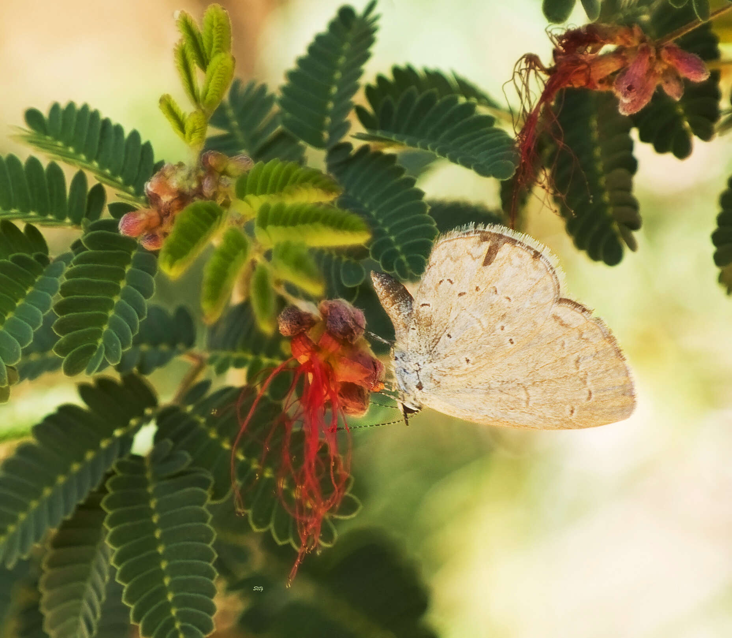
### How far is the compound green leaf at (93, 149) from me, looking through this camera?
6.2 cm

### How far is the flower cluster at (319, 411) from me, looking through this camera?
6.4 cm

### What is the true 3D distance from the compound green leaf at (93, 149) to the pale cream butterfly at (503, 339)?
2.7 cm

### What distance separates the flower cluster at (319, 411) from point (574, 386)?
1.5 cm

